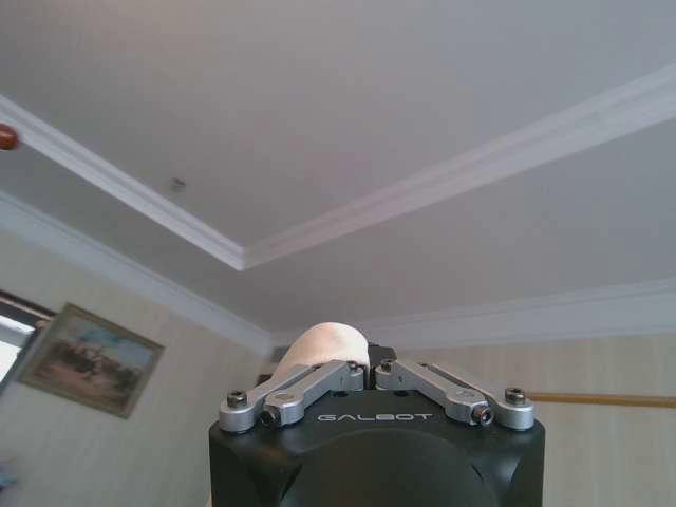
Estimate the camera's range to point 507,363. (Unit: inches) 89.7 inches
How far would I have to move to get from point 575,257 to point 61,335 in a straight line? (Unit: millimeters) 3353 millimeters
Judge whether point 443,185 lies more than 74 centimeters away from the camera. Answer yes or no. Yes
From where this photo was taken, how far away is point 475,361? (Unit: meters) 2.431 meters
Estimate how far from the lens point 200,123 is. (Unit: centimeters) 197.6 centimeters
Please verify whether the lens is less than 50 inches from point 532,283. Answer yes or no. No
